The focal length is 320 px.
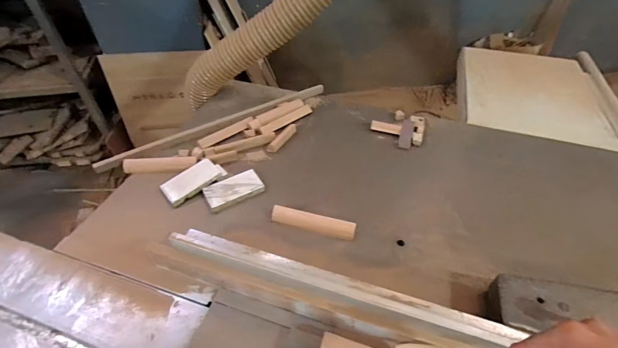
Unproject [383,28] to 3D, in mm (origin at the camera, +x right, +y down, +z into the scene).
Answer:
(563, -1103, 2444)

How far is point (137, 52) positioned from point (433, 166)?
147.9 cm

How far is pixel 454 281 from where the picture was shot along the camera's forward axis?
611 mm

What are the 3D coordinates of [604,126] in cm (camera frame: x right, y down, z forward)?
(88.5, -14.2, 96.7)

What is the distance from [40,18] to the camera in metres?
1.287

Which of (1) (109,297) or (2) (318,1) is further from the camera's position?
(2) (318,1)

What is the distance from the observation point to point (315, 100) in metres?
1.012

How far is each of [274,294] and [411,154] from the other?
0.529 metres

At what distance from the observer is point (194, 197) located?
2.399 ft

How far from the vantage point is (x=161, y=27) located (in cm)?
151.4

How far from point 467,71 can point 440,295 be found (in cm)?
90.7

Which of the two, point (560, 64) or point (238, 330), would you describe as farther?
point (560, 64)

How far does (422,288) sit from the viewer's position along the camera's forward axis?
603 millimetres

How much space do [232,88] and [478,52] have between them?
966mm

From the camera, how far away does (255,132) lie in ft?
2.932

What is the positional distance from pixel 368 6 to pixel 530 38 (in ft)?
3.734

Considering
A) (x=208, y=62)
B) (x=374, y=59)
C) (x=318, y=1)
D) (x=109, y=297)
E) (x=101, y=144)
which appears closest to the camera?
(x=109, y=297)

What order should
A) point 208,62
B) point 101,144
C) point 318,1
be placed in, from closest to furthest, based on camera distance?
point 318,1 → point 208,62 → point 101,144

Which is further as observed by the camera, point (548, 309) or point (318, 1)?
point (318, 1)

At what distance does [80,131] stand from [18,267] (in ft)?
4.388

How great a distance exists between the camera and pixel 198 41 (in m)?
1.532

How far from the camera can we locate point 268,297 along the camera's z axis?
55.0cm

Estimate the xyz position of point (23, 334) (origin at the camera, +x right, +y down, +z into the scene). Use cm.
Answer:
(-47.5, 26.7, 53.6)
